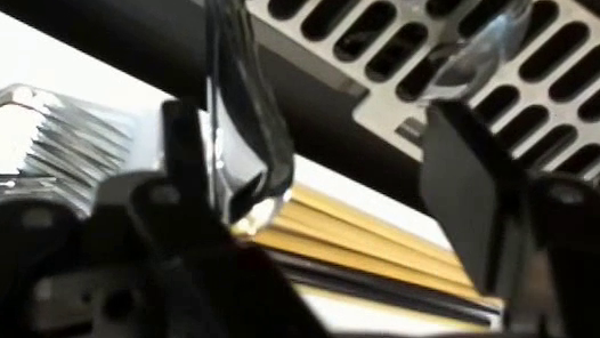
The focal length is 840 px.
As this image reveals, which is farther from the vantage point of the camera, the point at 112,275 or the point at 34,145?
the point at 34,145

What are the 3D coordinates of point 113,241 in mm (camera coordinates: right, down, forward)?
(-27, 11, 122)

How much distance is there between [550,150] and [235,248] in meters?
0.20

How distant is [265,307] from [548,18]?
186mm

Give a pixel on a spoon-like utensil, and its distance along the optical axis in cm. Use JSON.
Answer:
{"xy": [481, 48], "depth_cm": 25.8}

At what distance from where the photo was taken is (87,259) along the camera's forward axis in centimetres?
11.7

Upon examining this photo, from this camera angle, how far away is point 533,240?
0.12 meters

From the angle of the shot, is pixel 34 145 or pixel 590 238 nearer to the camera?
pixel 590 238

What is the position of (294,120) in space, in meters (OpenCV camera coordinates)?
(-0.003, -0.023, 0.401)

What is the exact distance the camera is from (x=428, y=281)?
0.44m

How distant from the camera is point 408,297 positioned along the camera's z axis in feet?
1.46

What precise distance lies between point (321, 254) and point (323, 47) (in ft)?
0.61

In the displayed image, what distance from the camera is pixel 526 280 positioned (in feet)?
0.41

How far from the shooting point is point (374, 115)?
27.1 centimetres

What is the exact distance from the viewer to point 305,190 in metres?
0.41

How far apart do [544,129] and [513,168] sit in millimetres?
137

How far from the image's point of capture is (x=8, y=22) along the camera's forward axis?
310mm

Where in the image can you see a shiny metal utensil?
(251,118)

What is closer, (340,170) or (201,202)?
(201,202)
